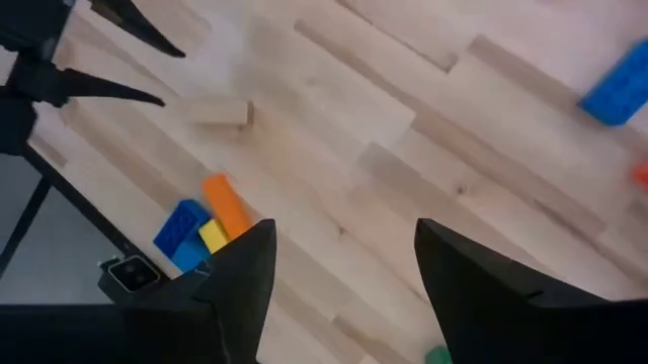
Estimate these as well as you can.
Which lateral side of the orange bar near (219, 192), as seen in the photo, are the fingertips on? Format: JSON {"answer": "right"}
Should the blue brick near (189, 216) go left or right, in this view, to end up in line with the gripper? Format: JSON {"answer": "right"}
